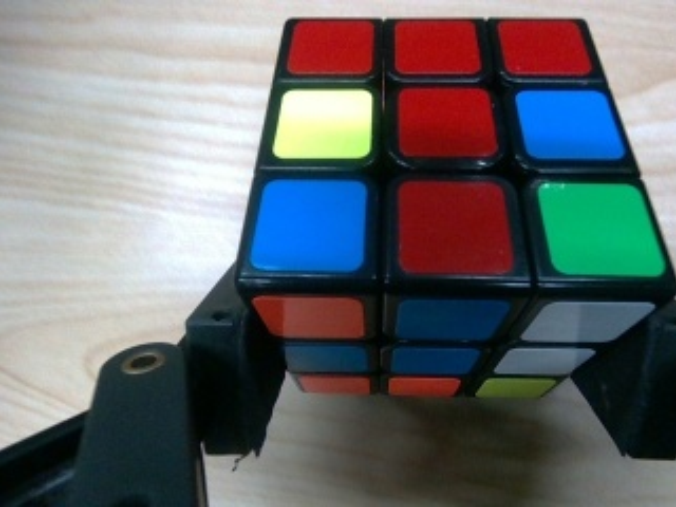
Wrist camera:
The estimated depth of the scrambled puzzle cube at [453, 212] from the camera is 6.1 cm.
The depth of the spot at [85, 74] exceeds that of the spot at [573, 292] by 12.2 cm.
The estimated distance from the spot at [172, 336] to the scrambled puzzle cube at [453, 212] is 9.3 cm.
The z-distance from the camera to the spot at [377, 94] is 7.3 cm.
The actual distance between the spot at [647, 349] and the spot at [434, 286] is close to 3.4 cm.
